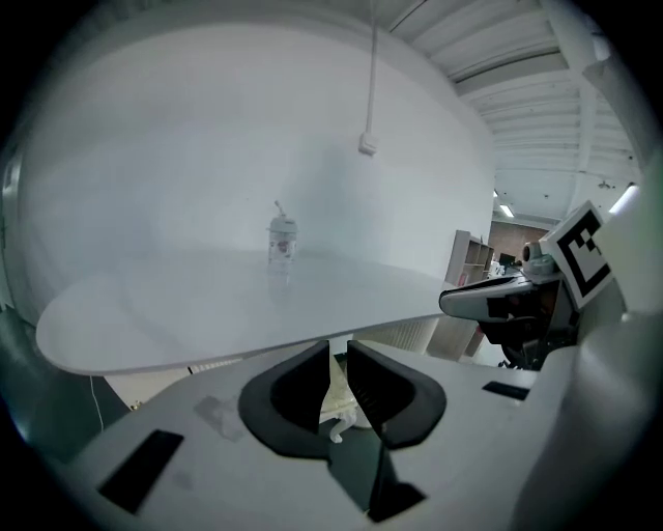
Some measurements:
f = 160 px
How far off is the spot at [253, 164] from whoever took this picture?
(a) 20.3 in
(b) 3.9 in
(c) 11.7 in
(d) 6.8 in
(a)
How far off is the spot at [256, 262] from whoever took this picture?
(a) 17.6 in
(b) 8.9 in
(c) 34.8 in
(a)
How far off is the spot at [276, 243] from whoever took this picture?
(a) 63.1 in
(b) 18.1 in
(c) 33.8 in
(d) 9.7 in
(b)
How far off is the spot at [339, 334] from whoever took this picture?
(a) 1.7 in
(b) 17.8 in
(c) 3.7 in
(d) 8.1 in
(d)
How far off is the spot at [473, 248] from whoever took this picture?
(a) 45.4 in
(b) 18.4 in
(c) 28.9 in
(a)
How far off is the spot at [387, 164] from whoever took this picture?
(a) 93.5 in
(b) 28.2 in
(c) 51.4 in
(b)
